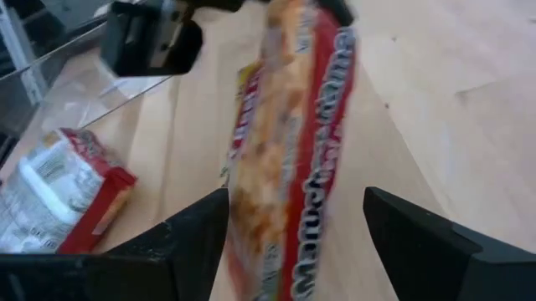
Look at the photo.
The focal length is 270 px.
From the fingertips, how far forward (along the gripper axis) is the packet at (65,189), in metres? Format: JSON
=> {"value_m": 0.082}
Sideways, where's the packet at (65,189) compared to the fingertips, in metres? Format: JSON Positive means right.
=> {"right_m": -0.163}
